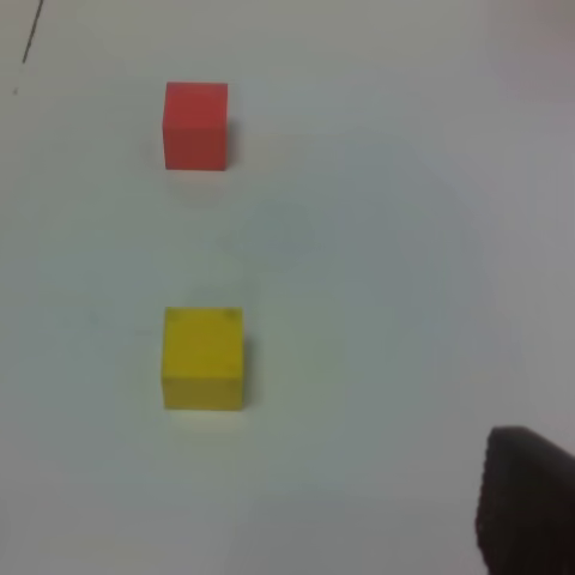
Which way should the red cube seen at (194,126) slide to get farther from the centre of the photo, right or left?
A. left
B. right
A.
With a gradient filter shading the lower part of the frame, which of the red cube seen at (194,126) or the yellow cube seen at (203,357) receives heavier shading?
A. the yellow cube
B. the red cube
A.
